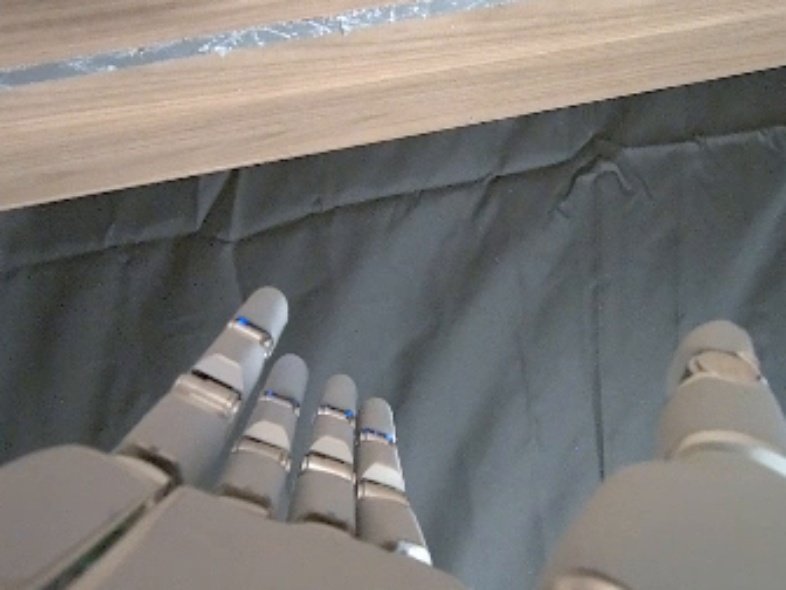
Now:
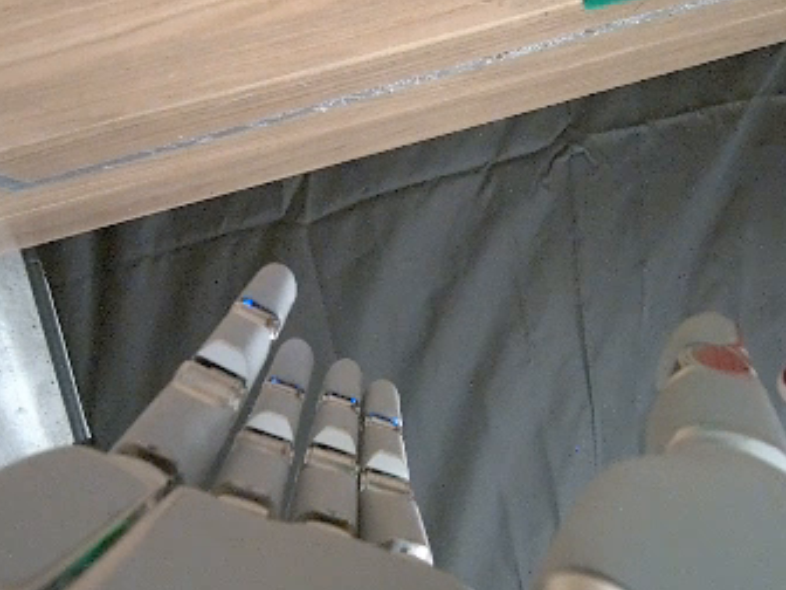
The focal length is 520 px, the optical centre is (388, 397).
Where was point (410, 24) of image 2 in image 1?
out of view
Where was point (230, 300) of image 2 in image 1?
[120, 341]
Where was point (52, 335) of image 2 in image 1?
out of view
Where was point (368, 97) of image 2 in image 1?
[304, 39]
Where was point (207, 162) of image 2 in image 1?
[34, 136]
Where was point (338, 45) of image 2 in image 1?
out of view
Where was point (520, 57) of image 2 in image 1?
out of view
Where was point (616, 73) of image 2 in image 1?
[674, 65]
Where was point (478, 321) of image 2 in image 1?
[465, 385]
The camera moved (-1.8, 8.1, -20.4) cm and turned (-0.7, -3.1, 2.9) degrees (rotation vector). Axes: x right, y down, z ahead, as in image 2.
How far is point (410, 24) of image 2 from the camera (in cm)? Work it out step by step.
Same point in image 1: out of view, so can't triangulate
Estimated depth ≈ 34.6 cm
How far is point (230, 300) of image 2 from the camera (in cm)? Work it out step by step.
Same point in image 1: (120, 341)
Lens distortion: small
With the camera's turn undone = (120, 341) rotated by (0.7, 3.1, -2.9) degrees = (152, 349)
Disparity in x = 152 - 230 = -78 px
Pixels from centre = 152 - 388 = -236 px
Depth = (focal length × move right - pixels from centre × move ahead) / disparity = (520 × (-1.8) - (-236) × (-20.4)) / (-78) = (-936 - 4814.4) / (-78) = -5750.4 / (-78) = 73.7 cm
